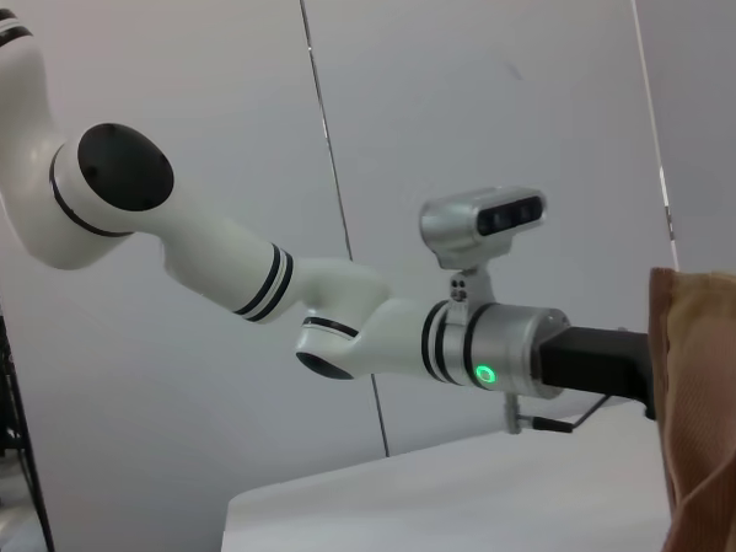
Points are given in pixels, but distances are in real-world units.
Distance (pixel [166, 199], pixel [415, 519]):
367 millimeters
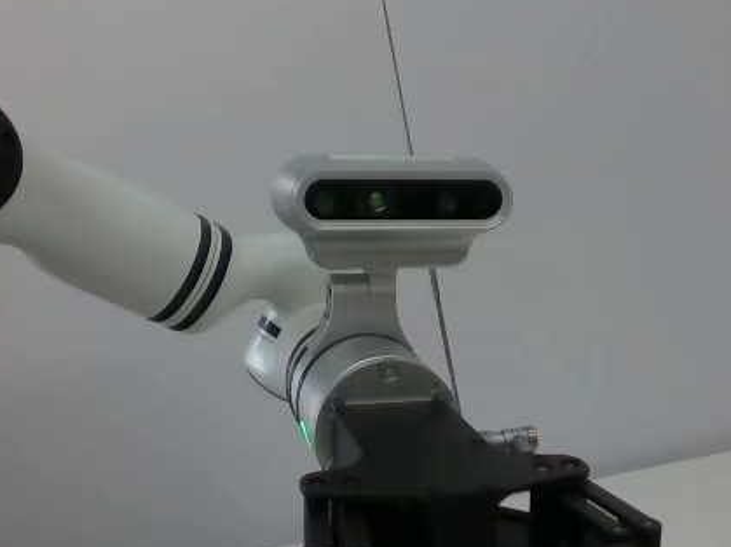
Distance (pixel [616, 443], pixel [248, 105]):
397 millimeters
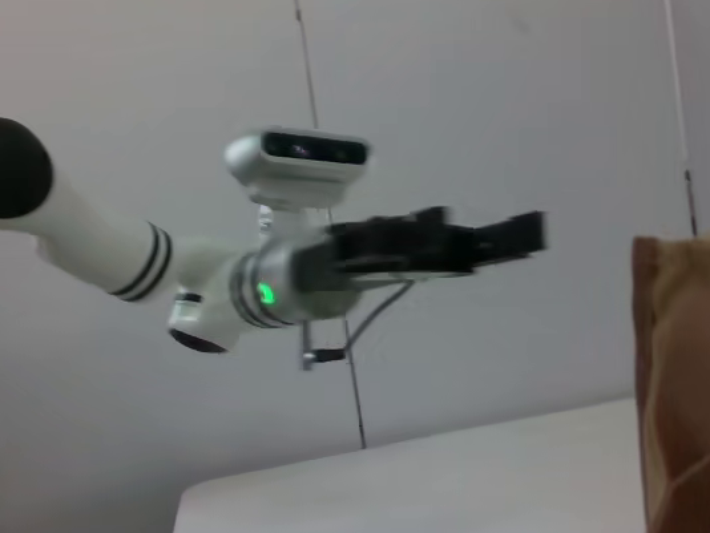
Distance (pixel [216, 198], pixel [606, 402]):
481 millimeters
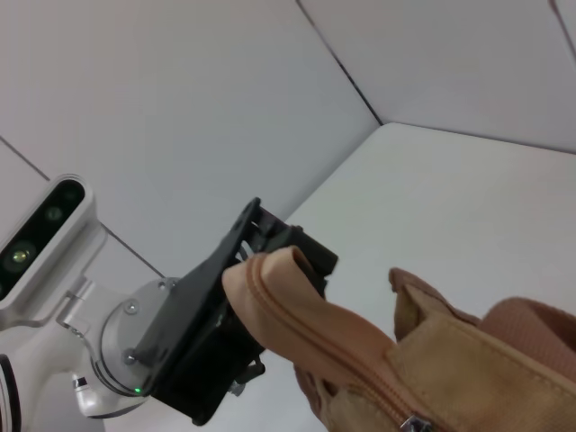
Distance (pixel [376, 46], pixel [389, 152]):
144 millimeters
